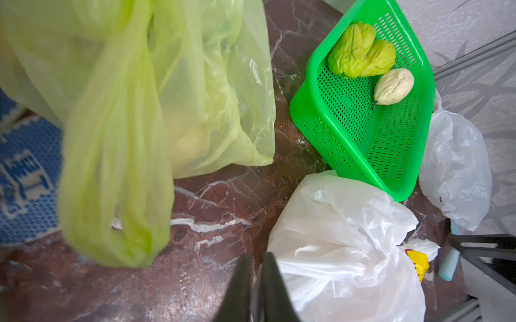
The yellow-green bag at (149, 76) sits 97 mm from the gripper's fingertips.
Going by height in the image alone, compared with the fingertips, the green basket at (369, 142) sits higher.
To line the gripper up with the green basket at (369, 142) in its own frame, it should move 259 mm to the right and 65 mm down.
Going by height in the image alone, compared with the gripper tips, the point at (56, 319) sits lower.
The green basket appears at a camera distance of 413 mm.
